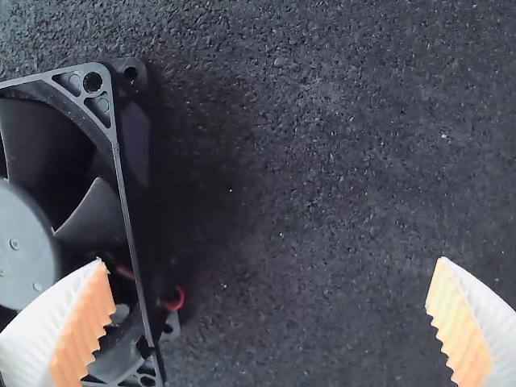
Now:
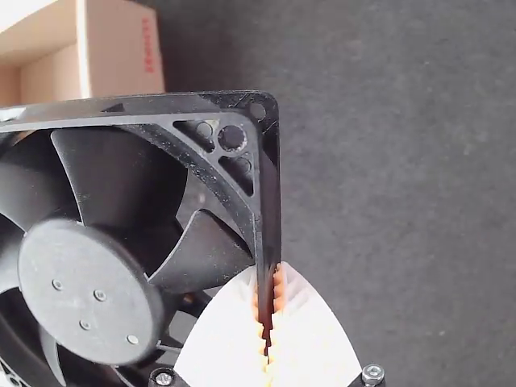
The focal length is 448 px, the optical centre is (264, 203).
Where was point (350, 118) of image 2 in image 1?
out of view
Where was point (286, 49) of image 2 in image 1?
out of view
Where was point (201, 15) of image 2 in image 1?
out of view
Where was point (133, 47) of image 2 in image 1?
out of view
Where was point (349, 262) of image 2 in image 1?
out of view
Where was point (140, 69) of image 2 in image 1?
out of view
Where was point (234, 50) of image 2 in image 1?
out of view
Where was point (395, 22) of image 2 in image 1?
out of view
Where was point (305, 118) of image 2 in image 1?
out of view
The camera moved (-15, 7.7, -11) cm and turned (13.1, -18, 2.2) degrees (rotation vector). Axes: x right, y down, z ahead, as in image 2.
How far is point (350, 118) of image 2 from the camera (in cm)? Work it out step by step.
In image 1: out of view, so can't triangulate
Depth ~ 27.5 cm
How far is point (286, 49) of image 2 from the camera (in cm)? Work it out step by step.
In image 1: out of view, so can't triangulate
Depth ~ 28.1 cm
